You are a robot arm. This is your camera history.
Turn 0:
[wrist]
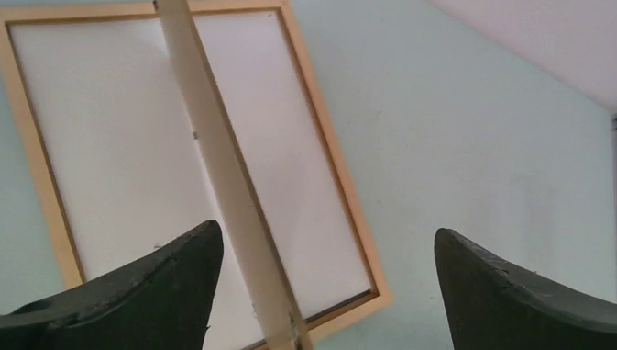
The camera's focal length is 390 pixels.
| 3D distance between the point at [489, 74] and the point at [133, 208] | 62.6 centimeters. |
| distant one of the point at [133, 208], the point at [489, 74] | The point at [489, 74]. |
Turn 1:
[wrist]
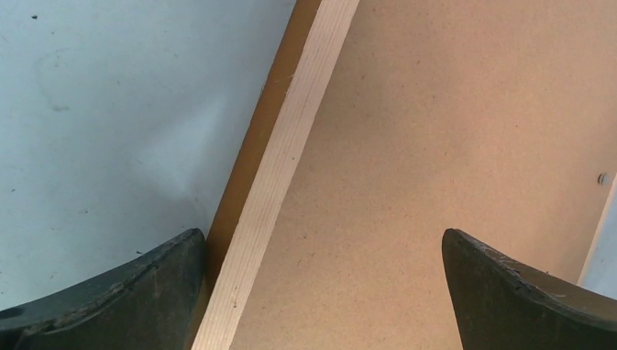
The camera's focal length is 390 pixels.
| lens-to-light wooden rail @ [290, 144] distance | 15.2 centimeters. |
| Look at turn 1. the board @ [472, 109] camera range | 21.5 centimeters. |
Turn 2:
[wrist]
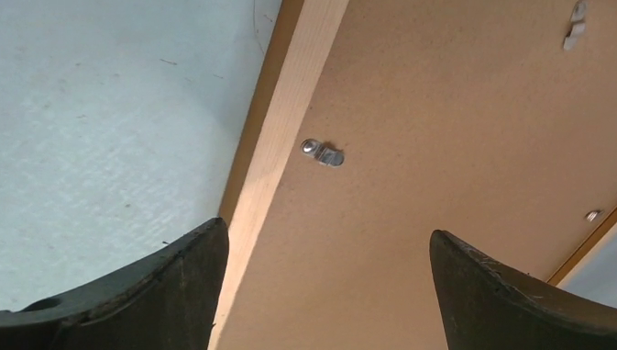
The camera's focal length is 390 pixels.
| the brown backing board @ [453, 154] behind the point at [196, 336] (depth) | 9.3 centimeters. |
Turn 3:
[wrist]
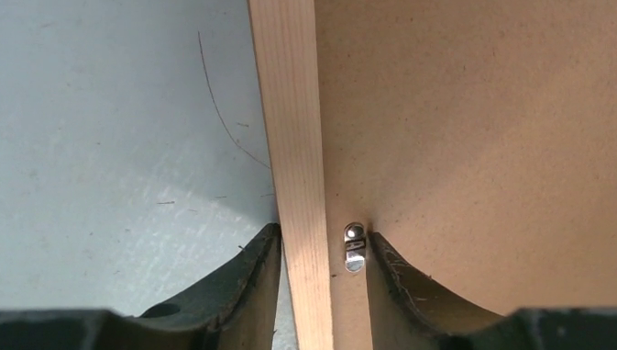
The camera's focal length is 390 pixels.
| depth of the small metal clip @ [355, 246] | 14.9 centimeters. |
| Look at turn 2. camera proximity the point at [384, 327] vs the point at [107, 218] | The point at [107, 218]. |
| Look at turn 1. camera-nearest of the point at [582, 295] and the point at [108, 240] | The point at [582, 295]. |
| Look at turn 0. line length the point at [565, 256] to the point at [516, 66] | 36.9 centimeters. |
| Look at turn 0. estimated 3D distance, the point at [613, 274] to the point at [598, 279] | 5.1 centimeters. |
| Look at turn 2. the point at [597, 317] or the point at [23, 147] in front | The point at [597, 317]. |
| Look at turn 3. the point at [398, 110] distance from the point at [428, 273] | 7.9 centimeters. |
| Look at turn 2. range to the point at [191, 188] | 18.0 centimeters. |
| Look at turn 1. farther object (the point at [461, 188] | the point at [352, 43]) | The point at [461, 188]. |
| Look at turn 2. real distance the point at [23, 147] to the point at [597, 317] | 17.7 centimeters. |
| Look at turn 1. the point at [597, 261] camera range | 38.8 centimeters. |
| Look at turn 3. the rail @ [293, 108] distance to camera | 11.1 centimeters. |
